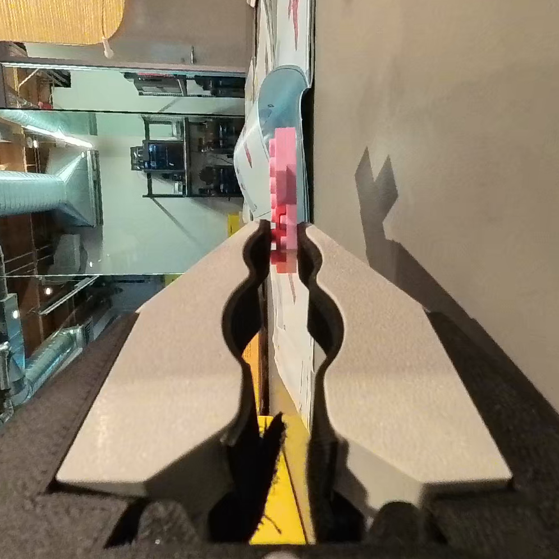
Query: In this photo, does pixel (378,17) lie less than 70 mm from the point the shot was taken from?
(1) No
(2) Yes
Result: (1)
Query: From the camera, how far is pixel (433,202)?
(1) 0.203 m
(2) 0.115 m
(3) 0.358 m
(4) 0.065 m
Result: (2)
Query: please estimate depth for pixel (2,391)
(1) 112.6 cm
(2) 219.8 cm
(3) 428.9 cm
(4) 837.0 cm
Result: (3)
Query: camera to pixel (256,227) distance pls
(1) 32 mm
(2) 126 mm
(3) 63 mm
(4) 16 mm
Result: (2)
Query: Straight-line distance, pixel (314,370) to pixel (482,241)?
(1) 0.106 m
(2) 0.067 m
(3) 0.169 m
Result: (3)
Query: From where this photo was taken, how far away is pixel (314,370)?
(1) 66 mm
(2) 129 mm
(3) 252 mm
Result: (3)
